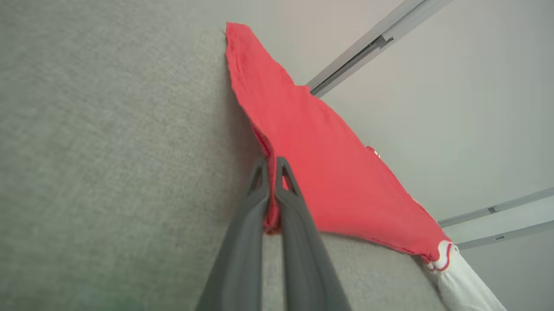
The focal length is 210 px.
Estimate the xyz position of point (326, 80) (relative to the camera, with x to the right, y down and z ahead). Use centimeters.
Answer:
(13.9, -18.9, 57.4)

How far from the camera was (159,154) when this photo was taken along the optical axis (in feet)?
0.34

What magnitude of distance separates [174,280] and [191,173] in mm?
49

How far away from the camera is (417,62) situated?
0.51 m

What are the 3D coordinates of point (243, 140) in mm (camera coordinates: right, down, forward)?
(-22, -7, 147)

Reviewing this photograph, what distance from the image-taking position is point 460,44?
47.1cm

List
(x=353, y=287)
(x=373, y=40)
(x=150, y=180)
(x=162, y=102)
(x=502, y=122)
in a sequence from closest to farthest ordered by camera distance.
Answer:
(x=150, y=180), (x=162, y=102), (x=353, y=287), (x=373, y=40), (x=502, y=122)

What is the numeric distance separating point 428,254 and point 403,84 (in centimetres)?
44.9

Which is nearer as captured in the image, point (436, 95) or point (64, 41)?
point (64, 41)

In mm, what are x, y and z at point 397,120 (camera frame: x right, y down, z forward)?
(370, -89, 640)

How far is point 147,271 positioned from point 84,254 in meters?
0.02

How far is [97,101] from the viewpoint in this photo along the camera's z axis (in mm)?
96

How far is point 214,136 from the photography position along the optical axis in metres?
0.13

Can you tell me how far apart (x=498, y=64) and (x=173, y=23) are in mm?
708

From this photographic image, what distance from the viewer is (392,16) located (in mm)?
449

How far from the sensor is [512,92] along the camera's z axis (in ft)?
1.73

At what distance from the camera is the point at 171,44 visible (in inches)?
5.79

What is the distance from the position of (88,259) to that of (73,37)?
107mm

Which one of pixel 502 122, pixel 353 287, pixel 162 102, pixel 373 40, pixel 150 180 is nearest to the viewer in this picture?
pixel 150 180

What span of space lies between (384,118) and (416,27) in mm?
254

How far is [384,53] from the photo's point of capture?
20.10 inches

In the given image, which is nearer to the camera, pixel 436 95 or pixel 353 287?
pixel 353 287

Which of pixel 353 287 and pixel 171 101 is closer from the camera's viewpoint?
pixel 171 101
